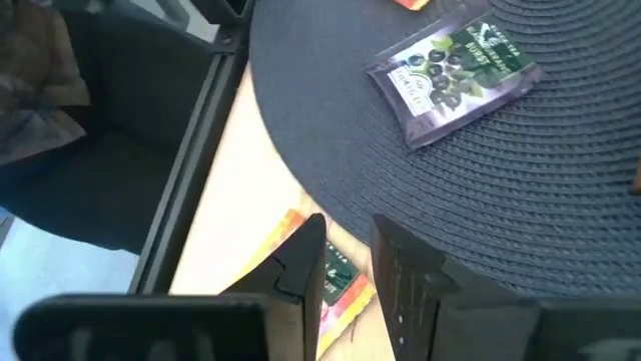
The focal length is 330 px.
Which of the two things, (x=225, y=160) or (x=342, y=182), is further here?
(x=225, y=160)

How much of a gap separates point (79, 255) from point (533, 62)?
1.400 m

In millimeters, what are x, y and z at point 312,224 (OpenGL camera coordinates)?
(-2, -13, -94)

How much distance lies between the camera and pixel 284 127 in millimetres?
211

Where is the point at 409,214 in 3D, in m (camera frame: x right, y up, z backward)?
(0.046, -0.019, -0.169)

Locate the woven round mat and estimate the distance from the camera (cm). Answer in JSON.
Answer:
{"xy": [521, 171], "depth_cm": 16.0}

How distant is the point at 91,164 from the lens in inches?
20.72

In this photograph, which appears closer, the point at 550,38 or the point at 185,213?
the point at 550,38

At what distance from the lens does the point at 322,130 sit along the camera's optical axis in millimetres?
201

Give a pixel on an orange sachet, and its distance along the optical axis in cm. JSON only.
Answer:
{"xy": [341, 291], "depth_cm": 17.2}

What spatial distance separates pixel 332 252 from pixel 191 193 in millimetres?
108

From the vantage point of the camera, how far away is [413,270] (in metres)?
0.072

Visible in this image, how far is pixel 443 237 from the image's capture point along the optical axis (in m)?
0.161

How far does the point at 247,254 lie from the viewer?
0.644ft

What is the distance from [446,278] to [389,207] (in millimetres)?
110

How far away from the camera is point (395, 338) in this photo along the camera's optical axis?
85mm

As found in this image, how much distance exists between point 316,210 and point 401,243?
0.359 feet

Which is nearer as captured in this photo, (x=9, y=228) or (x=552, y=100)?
(x=552, y=100)

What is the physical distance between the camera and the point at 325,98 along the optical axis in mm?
207
